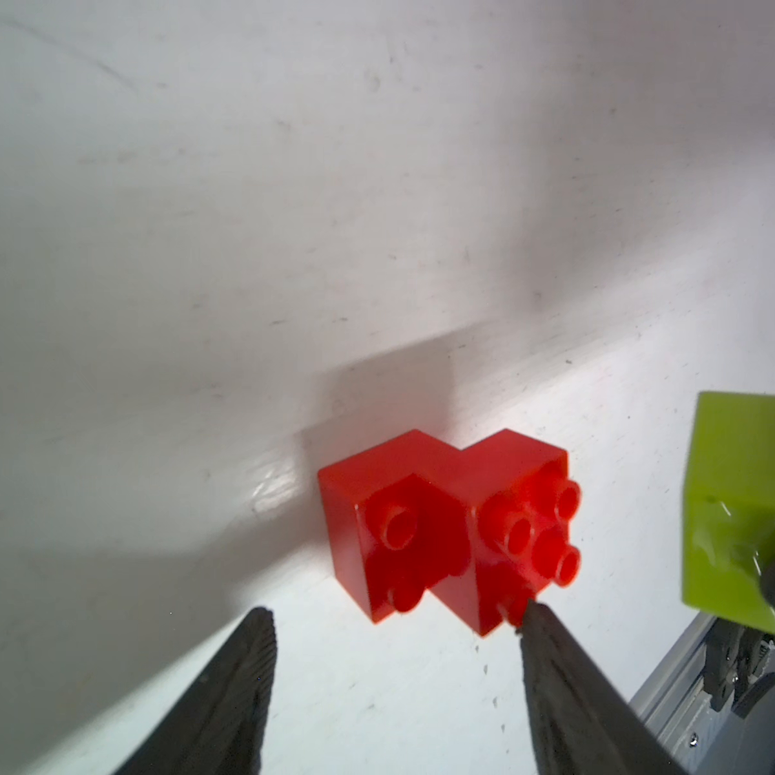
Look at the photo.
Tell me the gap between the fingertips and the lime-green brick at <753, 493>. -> 2.9 in
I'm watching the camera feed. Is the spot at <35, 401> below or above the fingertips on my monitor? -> above
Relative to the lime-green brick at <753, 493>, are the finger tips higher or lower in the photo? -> lower
